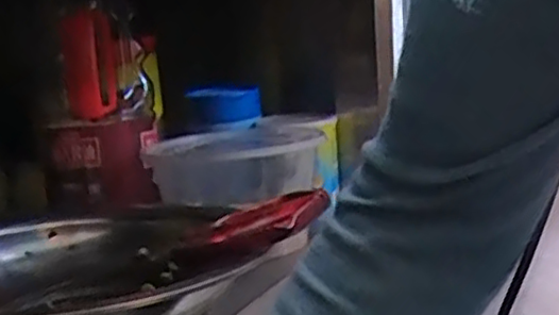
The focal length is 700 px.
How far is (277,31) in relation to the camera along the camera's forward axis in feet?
2.876

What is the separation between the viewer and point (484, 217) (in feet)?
1.059

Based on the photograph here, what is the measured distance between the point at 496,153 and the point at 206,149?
1.350 feet

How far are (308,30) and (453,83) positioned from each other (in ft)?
1.941

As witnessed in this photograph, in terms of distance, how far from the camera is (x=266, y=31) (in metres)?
0.877

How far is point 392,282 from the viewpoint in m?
0.327

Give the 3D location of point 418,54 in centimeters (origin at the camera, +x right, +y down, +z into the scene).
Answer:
(6.0, -4.4, 30.5)

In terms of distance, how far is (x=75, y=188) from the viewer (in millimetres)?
635

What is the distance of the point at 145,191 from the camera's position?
657 millimetres

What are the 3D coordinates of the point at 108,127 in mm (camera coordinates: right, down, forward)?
(-156, -28, 638)

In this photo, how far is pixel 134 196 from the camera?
2.139 ft

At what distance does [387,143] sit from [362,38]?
54.7cm

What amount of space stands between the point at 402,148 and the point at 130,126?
0.383 metres

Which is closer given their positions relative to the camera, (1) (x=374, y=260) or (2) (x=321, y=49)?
(1) (x=374, y=260)

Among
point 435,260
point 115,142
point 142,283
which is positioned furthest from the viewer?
point 115,142

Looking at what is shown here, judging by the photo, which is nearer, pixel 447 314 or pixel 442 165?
pixel 442 165

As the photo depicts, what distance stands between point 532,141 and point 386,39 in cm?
48.8

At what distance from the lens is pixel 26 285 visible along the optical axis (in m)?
0.493

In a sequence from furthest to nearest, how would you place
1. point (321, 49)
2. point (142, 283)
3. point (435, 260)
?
point (321, 49), point (142, 283), point (435, 260)

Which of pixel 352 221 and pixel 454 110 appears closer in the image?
pixel 454 110

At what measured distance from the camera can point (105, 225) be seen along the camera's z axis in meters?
0.562

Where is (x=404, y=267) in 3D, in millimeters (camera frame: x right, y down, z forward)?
(58, 51, 328)

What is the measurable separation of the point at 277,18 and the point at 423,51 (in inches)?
22.87
